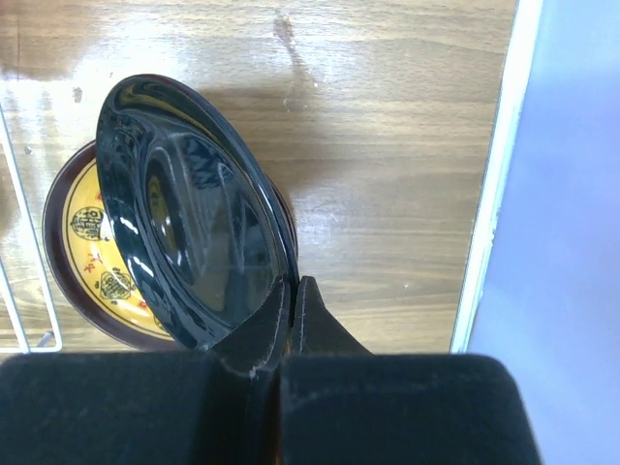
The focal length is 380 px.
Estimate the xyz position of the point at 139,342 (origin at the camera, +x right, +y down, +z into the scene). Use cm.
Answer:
(-11.7, 7.3, 25.6)

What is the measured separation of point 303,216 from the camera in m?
0.246

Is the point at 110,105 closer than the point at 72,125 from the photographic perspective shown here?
Yes

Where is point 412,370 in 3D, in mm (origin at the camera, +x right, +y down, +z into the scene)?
(9, 12, 33)

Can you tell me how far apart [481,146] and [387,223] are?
7.5cm

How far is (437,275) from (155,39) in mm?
228

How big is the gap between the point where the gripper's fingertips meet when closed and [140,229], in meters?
0.101

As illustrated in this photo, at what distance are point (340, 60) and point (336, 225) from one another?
99 millimetres

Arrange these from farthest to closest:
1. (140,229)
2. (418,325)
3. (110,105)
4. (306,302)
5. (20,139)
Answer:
(418,325)
(20,139)
(140,229)
(110,105)
(306,302)

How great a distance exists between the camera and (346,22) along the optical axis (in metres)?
0.208

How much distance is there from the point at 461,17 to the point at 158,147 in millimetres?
178

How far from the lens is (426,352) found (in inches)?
11.35

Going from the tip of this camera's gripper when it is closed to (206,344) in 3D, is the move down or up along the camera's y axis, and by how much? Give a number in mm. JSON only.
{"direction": "down", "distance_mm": 38}

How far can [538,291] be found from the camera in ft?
0.824

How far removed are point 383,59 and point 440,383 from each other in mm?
217

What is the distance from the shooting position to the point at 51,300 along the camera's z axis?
257mm

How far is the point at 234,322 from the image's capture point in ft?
0.630

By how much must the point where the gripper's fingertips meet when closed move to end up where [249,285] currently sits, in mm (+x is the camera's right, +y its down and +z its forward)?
(-24, 5, 33)

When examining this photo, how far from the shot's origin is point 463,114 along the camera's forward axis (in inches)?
8.99

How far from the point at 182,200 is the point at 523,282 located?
231 mm

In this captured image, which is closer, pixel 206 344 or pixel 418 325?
pixel 206 344

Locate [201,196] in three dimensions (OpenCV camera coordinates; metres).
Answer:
(-0.052, -0.018, 0.176)

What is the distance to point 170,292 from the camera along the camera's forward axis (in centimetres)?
20.5

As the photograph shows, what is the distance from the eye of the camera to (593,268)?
0.682 ft

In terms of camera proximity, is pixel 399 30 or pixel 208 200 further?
pixel 399 30

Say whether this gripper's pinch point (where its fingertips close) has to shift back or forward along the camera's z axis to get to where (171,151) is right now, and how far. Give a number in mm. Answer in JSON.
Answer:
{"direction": "forward", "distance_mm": 22}

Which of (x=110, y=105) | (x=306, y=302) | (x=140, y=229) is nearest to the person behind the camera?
(x=306, y=302)
